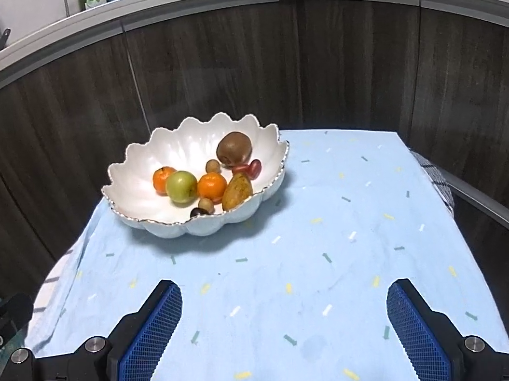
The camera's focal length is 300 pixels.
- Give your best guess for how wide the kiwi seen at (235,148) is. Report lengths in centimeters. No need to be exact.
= 5
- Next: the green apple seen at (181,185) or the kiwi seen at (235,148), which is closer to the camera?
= green apple
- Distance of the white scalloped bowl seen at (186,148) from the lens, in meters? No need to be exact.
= 0.52
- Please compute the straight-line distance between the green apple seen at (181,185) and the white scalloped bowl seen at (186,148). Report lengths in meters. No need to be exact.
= 0.14
